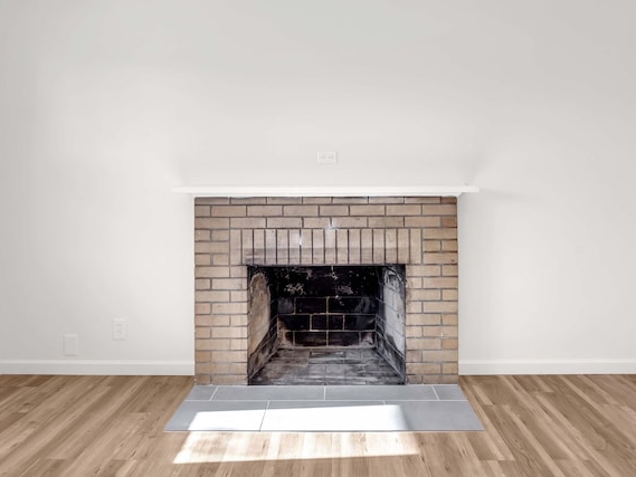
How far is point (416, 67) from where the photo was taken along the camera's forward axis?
3.01m

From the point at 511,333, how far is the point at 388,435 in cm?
121

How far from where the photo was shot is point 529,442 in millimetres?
2138

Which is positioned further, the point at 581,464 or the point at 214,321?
the point at 214,321

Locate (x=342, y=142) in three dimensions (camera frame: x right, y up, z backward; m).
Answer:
(0.15, 0.57, -3.05)

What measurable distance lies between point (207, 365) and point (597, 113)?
2711 mm

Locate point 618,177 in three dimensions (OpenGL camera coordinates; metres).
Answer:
(1.79, 0.37, -3.04)

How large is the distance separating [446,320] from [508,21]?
177 centimetres

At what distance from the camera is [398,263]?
2.94m

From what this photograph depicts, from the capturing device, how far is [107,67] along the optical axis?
3065 mm

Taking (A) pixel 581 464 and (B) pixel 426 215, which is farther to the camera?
(B) pixel 426 215

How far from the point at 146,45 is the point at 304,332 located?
2042 millimetres

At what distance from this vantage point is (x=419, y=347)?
2.93 m

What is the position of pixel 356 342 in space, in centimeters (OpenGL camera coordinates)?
(26, -70, -349)

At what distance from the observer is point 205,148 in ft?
10.0

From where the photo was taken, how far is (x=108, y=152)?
10.1 feet

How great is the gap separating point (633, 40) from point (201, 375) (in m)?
3.18

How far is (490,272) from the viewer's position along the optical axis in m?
3.06

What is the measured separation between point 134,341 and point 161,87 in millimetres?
1519

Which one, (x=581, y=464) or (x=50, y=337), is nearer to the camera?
(x=581, y=464)

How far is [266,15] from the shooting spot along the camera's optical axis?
302 centimetres
